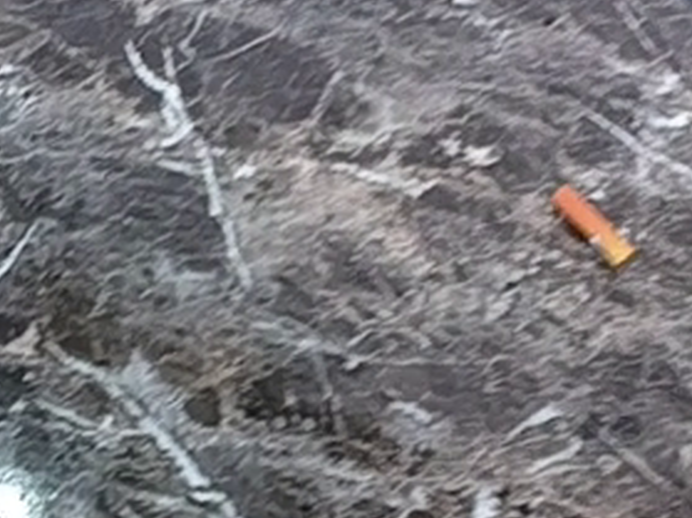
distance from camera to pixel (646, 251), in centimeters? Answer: Its depth is about 36.7 cm.
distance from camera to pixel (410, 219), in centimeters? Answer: Its depth is about 37.4 cm.
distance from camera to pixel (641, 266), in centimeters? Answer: Its depth is about 36.3 cm.
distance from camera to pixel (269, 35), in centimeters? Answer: Its depth is about 43.8 cm.
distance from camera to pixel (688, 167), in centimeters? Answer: Its depth is about 39.3 cm.
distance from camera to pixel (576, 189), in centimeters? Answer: Its depth is about 38.5 cm.
